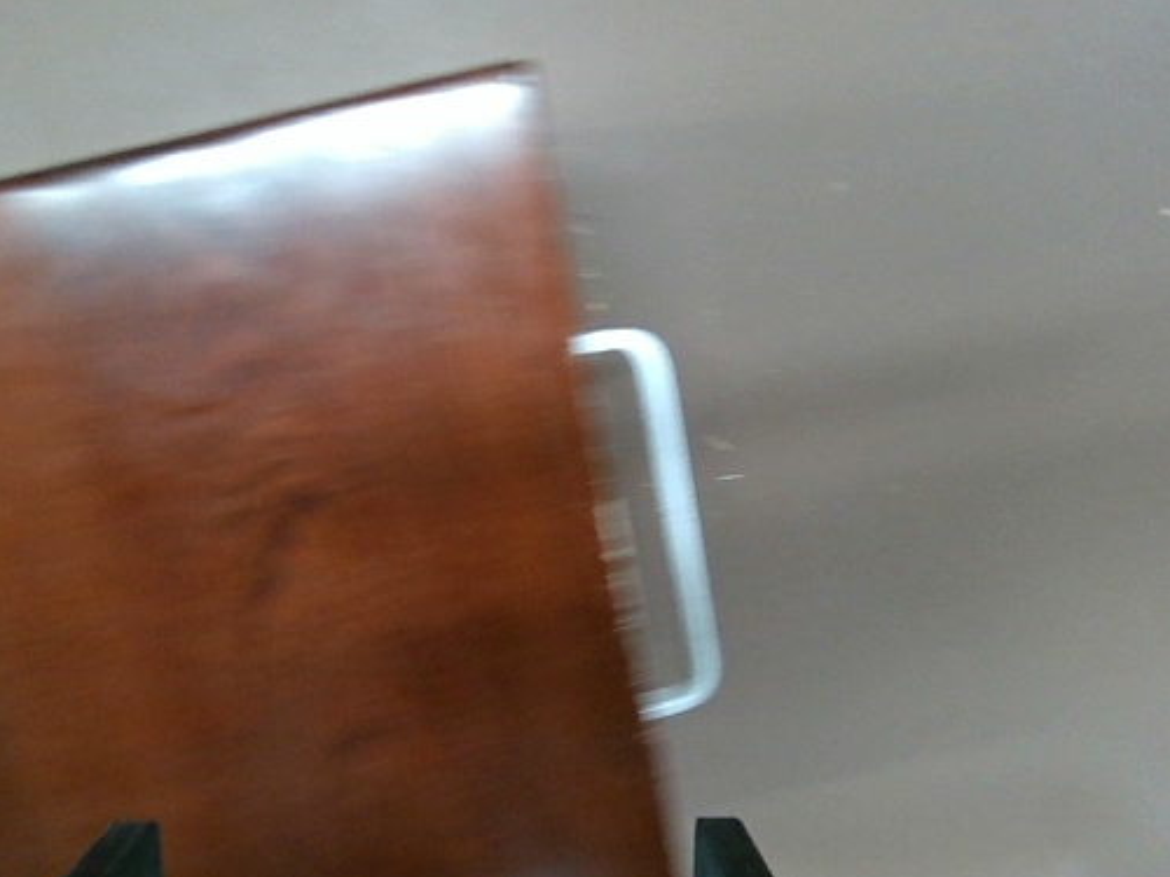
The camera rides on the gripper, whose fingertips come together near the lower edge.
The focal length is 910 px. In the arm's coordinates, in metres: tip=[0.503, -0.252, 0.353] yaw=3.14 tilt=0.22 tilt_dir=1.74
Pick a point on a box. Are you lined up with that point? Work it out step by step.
Box: at (249, 571)
Where the gripper would land: (441, 562)
Error right in the image ≈ -0.065 m
Error up in the image ≈ -0.001 m
Image right, in the arm's axes = (cos(yaw), sin(yaw)) = (cos(3.14), sin(3.14)) = (-1.000, 0.002)
Image up, in the arm's axes = (-sin(yaw), cos(yaw)) = (-0.002, -1.000)
Move = error right × image right + error up × image up = -0.065 × (-1.000, 0.002) + (-0.001) × (-0.002, -1.000) = (0.065, 0.001) m
Target = tip + move = (0.503, -0.252) + (0.065, 0.001) = (0.568, -0.251) m
Length of the move = √(0.065² + 0.001²) = 0.065 m
Lined up (within 0.02 m)? 0.065 ≥ 0.02, so no
